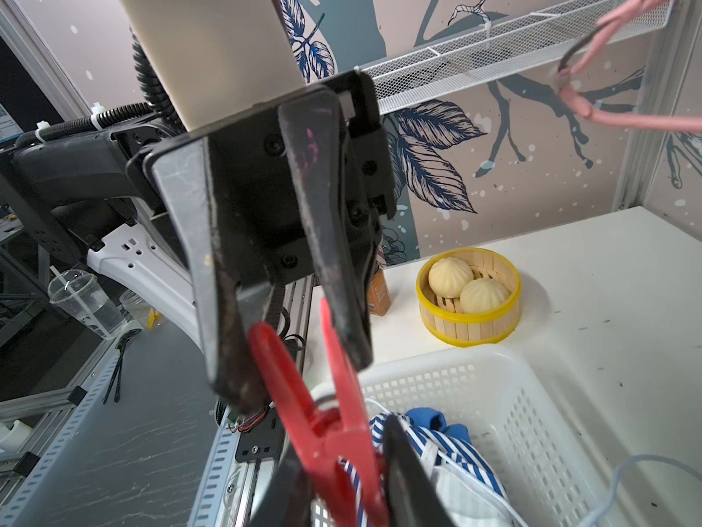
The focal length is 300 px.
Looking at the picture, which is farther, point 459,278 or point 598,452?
point 459,278

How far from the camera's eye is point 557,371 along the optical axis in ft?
1.37

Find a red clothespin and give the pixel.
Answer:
(324,424)

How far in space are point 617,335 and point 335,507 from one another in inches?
20.84

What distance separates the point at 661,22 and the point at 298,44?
20.81 inches

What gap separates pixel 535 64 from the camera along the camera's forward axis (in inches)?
17.68

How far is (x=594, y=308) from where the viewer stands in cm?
47.2

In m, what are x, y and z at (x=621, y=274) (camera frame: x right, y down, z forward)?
(0.453, 0.017, 0.504)

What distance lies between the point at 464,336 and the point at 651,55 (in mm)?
561

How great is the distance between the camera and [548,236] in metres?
0.62

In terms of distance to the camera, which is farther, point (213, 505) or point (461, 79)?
point (461, 79)

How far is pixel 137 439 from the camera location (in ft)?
1.70

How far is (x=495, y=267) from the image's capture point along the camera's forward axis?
1.725 feet

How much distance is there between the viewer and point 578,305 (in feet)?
1.58

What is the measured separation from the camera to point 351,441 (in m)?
0.07

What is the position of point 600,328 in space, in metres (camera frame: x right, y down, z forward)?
(0.370, 0.089, 0.445)

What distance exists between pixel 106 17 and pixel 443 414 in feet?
2.53

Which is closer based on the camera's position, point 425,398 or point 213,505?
point 425,398
